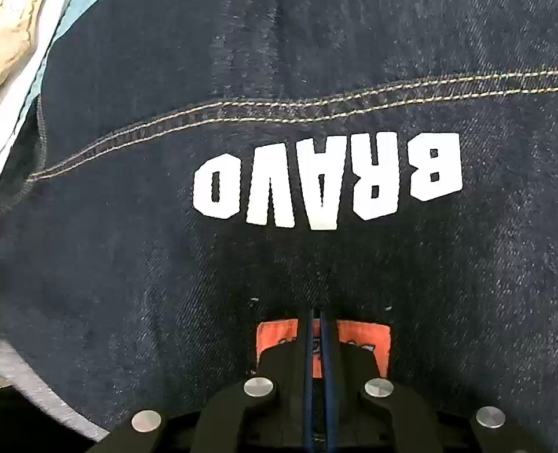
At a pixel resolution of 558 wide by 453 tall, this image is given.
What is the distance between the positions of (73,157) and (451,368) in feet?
0.63

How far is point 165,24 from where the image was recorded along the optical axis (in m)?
0.15

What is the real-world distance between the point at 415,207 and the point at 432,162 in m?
0.01

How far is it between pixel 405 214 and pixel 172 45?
128mm

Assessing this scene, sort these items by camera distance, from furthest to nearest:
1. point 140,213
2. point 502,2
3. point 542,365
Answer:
point 140,213 > point 502,2 > point 542,365

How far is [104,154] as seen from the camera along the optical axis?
155mm

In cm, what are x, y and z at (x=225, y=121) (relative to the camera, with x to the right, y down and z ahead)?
(-2.0, -3.9, 12.8)

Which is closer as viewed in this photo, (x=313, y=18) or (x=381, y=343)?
(x=381, y=343)

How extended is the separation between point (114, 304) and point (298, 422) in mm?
104

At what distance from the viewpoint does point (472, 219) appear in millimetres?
89

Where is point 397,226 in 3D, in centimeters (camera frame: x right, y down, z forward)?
(3.4, 0.0, 9.9)

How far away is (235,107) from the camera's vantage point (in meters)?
0.13

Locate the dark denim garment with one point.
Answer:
(369, 55)

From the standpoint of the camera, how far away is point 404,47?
0.10 m

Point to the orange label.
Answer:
(362, 335)

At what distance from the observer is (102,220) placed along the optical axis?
0.15 metres

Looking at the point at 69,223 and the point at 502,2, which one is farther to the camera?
the point at 69,223

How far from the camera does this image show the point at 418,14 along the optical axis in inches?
4.19

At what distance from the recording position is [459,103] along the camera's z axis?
0.310 ft
